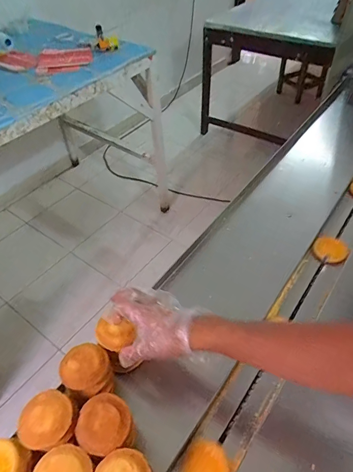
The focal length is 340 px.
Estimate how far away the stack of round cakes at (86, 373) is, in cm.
52.3
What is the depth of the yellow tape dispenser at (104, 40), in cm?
138.2
